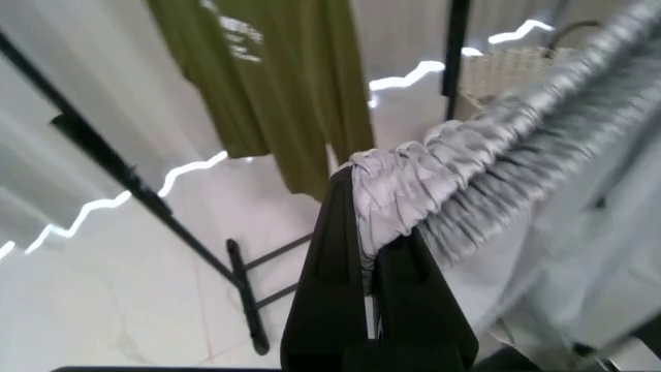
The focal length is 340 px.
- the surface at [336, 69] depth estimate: 18.4 inches.
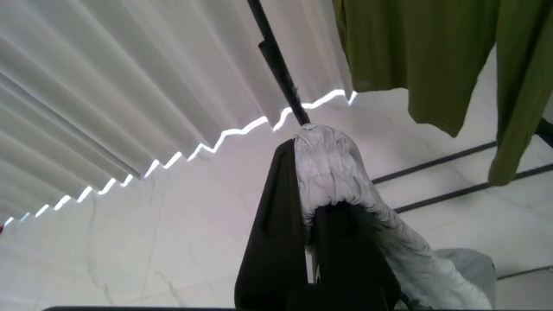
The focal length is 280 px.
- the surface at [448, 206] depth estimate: 37.1 inches.
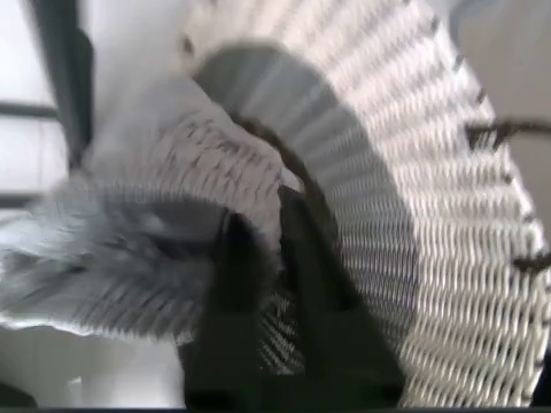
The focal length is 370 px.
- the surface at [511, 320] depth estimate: 15.6 inches.
